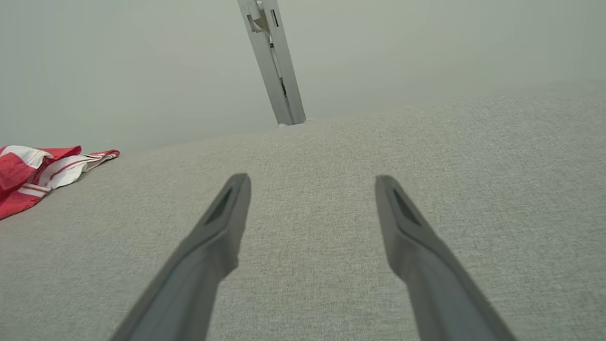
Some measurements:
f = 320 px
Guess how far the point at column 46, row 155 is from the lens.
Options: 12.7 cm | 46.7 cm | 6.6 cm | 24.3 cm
46.7 cm
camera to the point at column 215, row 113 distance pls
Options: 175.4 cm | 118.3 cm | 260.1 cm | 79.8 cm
79.8 cm
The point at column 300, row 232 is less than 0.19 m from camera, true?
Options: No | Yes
No
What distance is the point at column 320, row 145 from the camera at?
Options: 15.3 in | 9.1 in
15.3 in
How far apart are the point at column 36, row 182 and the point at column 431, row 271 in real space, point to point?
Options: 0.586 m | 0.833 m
0.586 m
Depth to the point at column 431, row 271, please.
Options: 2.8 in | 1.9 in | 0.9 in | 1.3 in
2.8 in
